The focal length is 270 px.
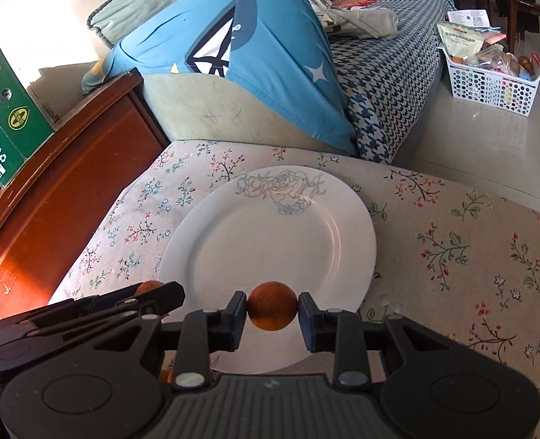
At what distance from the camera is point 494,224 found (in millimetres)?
178

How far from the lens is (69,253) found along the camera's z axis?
36.2 cm

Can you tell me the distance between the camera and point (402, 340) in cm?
6.8

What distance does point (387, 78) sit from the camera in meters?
0.410

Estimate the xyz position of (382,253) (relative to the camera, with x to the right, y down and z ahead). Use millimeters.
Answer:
(90, 26, 207)

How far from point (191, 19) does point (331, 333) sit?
1.040ft

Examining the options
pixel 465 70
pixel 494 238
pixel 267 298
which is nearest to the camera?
pixel 267 298

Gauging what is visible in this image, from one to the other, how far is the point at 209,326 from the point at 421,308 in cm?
15.4

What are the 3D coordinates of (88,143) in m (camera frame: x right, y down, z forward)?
(-0.279, -0.121, 0.351)

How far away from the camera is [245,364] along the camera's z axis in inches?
6.94

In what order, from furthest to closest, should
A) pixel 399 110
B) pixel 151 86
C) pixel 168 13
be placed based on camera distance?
pixel 399 110
pixel 151 86
pixel 168 13

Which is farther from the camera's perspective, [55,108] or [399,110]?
[55,108]

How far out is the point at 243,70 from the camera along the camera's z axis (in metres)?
0.261

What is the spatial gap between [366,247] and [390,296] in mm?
41

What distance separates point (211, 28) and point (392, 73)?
34.7 centimetres

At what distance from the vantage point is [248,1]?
19.6 cm

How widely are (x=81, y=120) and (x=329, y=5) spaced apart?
0.457 meters

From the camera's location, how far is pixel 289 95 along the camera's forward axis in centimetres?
26.0

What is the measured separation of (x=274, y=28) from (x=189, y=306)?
0.263 m

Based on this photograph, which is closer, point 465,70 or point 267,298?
point 267,298

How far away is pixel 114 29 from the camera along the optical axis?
0.459 meters

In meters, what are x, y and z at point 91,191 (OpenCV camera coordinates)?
(-0.286, -0.048, 0.377)

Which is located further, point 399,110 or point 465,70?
point 465,70
